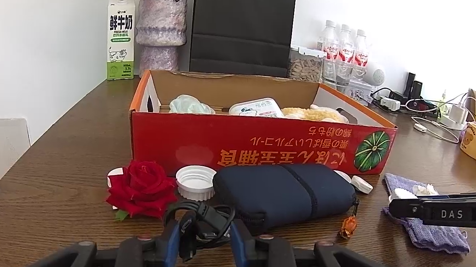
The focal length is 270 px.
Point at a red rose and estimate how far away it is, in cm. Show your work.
Position in the image: (144, 190)
Edges: (111, 186), (174, 191)
Span in pixels = sqrt((174 - 111)^2 + (191 - 186)^2) = 63 px
True span ≈ 5.4 cm
Distance = focal length * true span / span in pixels = 270 * 5.4 / 63 = 23.1 cm
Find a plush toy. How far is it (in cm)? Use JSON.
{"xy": [316, 113], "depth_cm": 34.6}
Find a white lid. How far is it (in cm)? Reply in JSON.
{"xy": [363, 187], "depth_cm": 27.6}
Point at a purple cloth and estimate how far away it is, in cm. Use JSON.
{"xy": [434, 238], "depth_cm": 19.8}
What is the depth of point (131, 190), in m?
0.215
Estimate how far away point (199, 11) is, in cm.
60.2
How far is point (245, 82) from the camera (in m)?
0.471
